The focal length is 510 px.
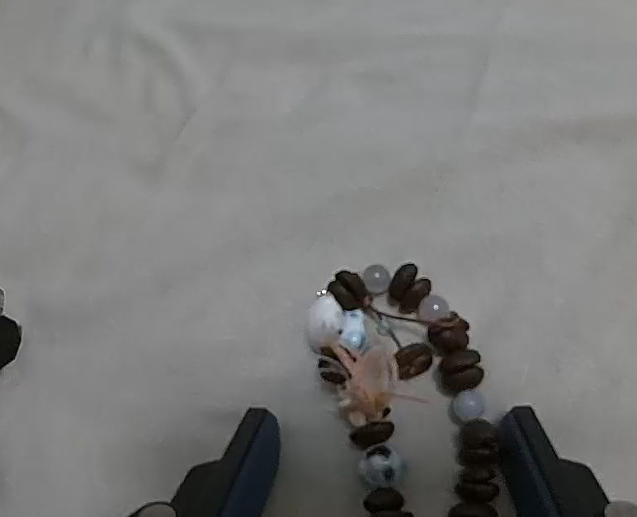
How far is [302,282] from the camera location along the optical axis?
0.147 metres

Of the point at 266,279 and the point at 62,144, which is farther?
the point at 62,144

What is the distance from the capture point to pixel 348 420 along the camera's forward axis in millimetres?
122

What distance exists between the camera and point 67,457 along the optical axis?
13.3 centimetres

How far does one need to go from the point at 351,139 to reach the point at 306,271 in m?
0.055

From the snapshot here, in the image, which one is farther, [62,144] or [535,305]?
[62,144]

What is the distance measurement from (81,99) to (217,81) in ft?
0.285

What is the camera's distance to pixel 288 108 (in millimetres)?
193

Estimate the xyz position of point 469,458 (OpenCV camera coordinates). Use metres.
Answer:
(0.034, 0.046, 0.107)

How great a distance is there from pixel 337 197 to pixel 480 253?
0.049 m

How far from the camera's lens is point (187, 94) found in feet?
0.706

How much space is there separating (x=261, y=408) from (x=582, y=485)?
74 mm

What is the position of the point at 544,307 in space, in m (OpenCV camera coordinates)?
(0.060, 0.013, 0.126)

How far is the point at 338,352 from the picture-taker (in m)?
0.127

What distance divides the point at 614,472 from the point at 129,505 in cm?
12.7

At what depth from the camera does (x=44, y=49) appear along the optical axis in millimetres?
306

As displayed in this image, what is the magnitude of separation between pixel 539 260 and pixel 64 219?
177mm

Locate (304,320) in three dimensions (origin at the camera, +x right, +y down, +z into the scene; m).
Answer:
(-0.004, 0.017, 0.140)

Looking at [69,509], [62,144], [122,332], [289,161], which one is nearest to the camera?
[69,509]

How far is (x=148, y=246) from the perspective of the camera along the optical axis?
6.67 inches

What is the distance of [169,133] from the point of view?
0.663ft

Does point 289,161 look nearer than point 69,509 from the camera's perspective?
No

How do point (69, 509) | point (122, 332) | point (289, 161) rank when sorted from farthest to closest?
point (289, 161) > point (122, 332) > point (69, 509)
